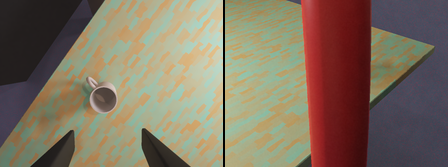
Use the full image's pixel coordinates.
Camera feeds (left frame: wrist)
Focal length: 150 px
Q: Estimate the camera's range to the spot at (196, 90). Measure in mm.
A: 482 mm
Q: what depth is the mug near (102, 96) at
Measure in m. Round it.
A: 0.48 m
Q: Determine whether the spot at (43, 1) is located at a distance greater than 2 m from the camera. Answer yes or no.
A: No
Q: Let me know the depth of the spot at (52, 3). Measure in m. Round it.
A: 0.88 m
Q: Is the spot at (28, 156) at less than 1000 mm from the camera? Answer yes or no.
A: Yes
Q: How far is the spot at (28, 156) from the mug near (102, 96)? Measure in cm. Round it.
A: 32 cm
